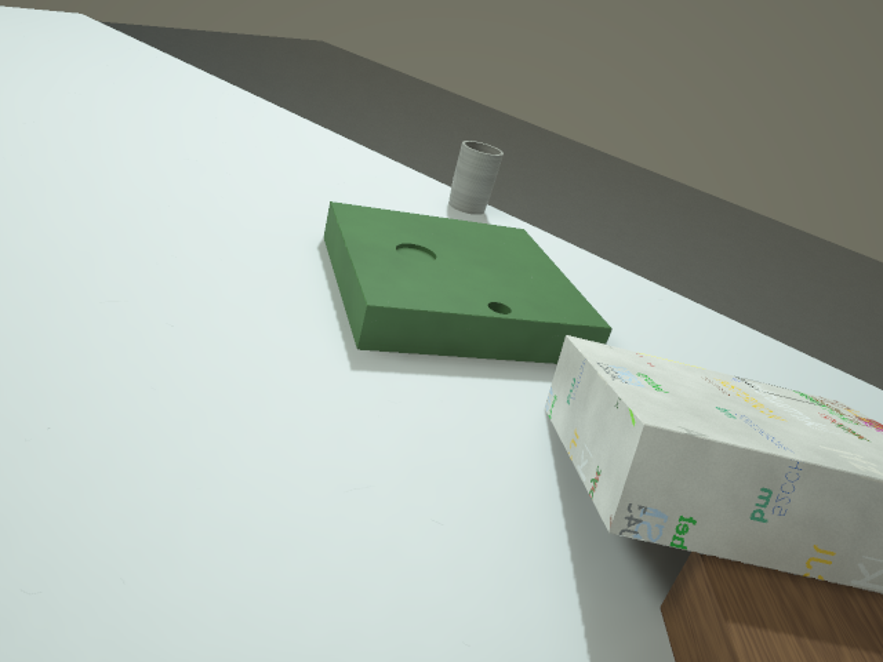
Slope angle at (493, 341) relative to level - 90 degrees
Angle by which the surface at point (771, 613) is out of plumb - 90 degrees
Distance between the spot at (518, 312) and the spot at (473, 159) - 265 millimetres
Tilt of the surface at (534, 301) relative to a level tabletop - 0 degrees
